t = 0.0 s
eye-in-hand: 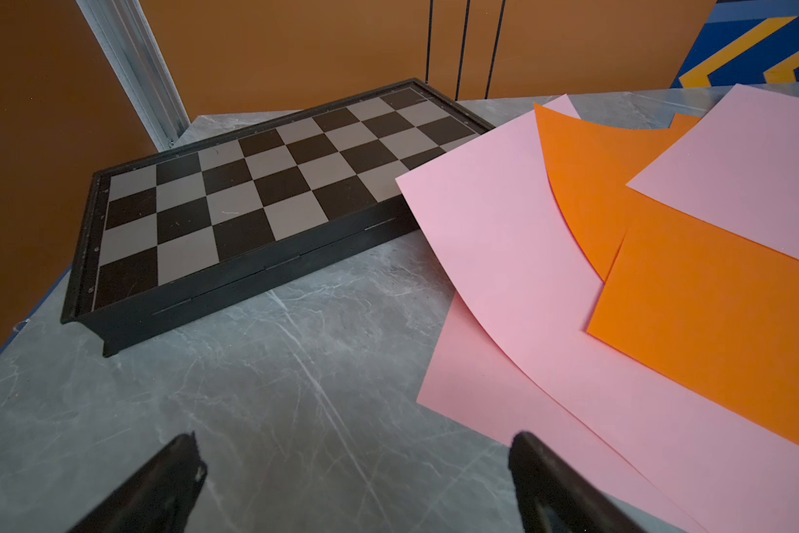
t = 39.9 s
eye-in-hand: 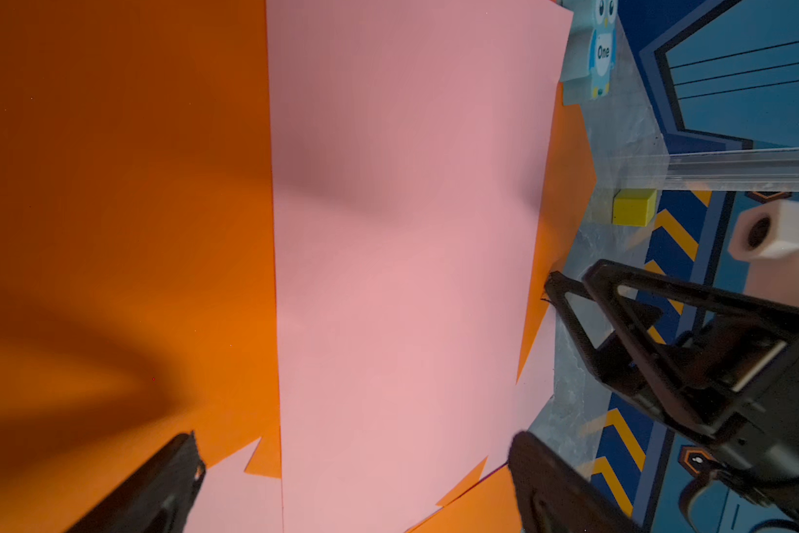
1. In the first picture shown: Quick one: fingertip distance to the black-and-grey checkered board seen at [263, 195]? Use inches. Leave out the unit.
7.0
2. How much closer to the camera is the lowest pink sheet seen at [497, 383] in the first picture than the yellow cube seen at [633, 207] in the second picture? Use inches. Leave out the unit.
6.9
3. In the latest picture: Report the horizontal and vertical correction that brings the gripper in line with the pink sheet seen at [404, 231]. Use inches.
0.9 right, then 1.2 up
